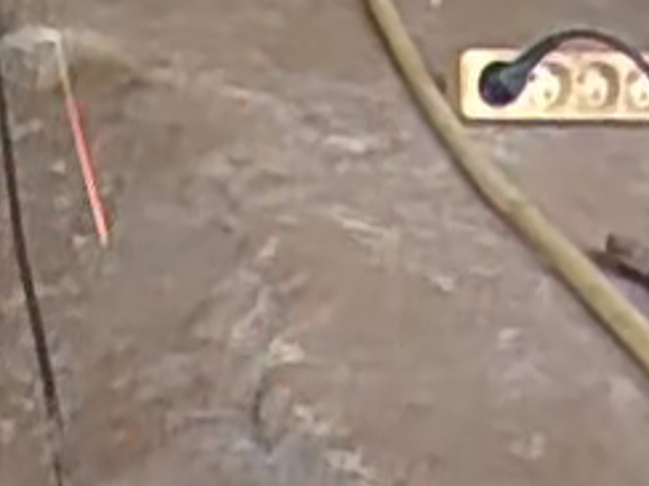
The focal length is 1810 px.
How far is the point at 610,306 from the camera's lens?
1.154m

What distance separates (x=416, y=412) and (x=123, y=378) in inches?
7.94

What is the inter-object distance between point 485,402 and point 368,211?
262 millimetres

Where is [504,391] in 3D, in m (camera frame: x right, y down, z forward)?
(0.102, 0.084, 1.028)

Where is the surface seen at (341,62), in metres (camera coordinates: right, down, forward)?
(0.014, -0.144, 1.441)

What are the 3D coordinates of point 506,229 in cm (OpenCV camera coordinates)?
(12.6, -0.9, 125.2)

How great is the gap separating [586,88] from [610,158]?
7.2cm

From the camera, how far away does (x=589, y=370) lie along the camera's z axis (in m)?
1.087

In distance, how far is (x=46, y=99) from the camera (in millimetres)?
1392

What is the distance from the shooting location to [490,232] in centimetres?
124.6

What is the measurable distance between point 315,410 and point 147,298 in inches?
8.14

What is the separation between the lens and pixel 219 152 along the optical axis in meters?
1.325

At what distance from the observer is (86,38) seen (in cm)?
145.8

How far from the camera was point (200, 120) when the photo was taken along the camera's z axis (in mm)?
1381

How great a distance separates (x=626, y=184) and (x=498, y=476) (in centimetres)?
46.2

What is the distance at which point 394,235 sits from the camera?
120.5 cm

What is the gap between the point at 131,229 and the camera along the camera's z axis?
1.250m

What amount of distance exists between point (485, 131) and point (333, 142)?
0.124 meters
